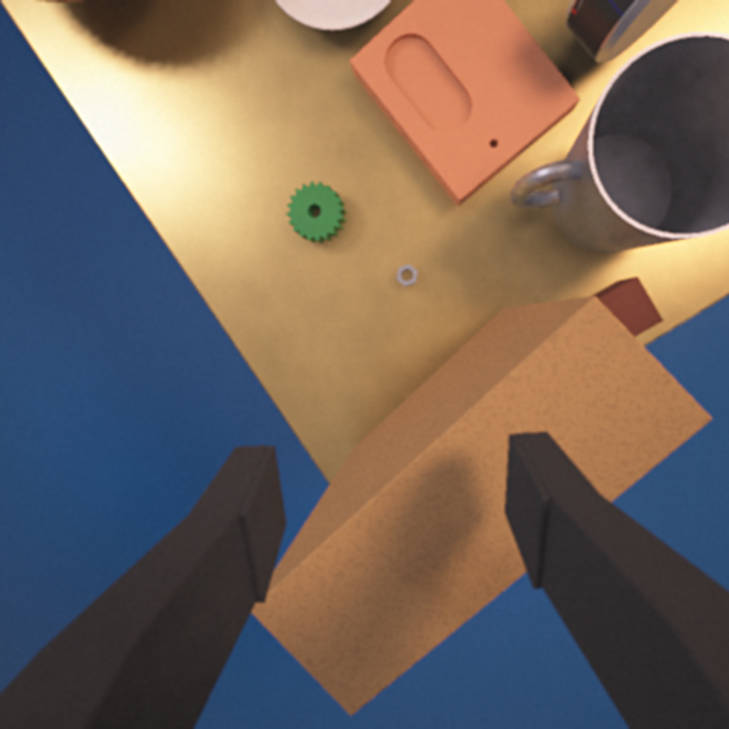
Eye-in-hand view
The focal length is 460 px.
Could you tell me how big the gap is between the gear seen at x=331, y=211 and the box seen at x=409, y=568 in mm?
114

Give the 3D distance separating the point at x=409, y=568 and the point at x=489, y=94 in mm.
274

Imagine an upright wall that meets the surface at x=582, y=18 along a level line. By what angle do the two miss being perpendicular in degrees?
87

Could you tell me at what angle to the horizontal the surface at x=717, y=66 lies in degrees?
87

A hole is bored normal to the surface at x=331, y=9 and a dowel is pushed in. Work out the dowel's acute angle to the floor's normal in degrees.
0

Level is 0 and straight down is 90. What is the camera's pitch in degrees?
79

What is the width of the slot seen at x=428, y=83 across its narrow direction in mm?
31

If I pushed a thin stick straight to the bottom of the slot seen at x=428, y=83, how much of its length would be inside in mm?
4

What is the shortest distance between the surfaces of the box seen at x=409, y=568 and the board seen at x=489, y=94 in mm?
74

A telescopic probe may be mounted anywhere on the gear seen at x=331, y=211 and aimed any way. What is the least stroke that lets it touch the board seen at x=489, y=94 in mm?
57

